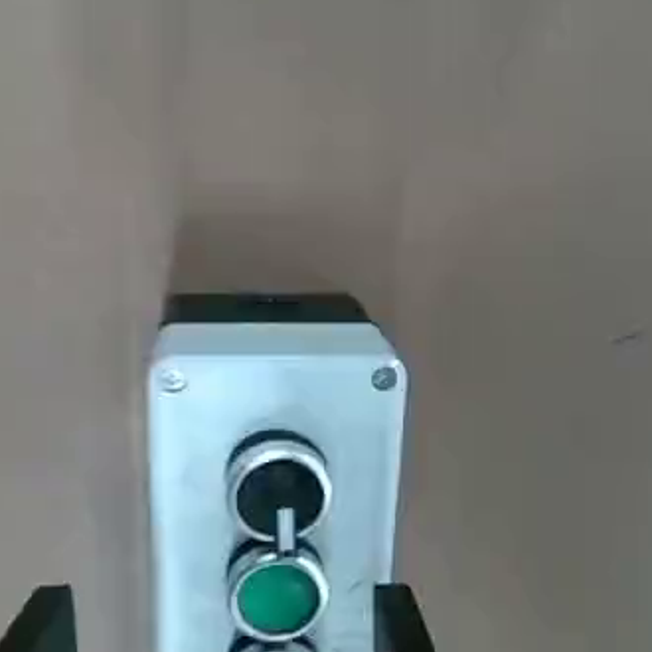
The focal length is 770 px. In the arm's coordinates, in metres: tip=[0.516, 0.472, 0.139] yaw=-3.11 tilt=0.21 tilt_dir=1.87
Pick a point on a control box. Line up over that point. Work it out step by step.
Control box: at (275, 394)
Where the gripper would land: (228, 489)
Offset right in the image ≈ 0.014 m
Offset up in the image ≈ 0.023 m
Image right, in the arm's axes = (cos(yaw), sin(yaw)) = (cos(-3.11), sin(-3.11)) = (-1.000, -0.032)
Image up, in the arm's axes = (-sin(yaw), cos(yaw)) = (0.032, -1.000)
Move = offset right · image right + offset up · image up = 0.014 · (-1.000, -0.032) + 0.023 · (0.032, -1.000) = (-0.013, -0.023) m
Goal = tip + move = (0.516, 0.472) + (-0.013, -0.023) = (0.503, 0.449) m
Length of the move = √((-0.013)² + (-0.023)²) = 0.026 m
Lined up to begin with (within 0.02 m)? 0.026 ≥ 0.02, so no
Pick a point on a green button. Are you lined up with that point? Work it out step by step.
Green button: at (279, 597)
Where the gripper would land: (228, 489)
Offset right in the image ≈ 0.013 m
Offset up in the image ≈ -0.034 m
Image right, in the arm's axes = (cos(yaw), sin(yaw)) = (cos(-3.11), sin(-3.11)) = (-1.000, -0.032)
Image up, in the arm's axes = (-sin(yaw), cos(yaw)) = (0.032, -1.000)
Move = offset right · image right + offset up · image up = 0.013 · (-1.000, -0.032) + (-0.034) · (0.032, -1.000) = (-0.014, 0.034) m
Goal = tip + move = (0.516, 0.472) + (-0.014, 0.034) = (0.502, 0.506) m
Length of the move = √((-0.014)² + 0.034²) = 0.037 m
Lined up (within 0.02 m)? 0.037 ≥ 0.02, so no
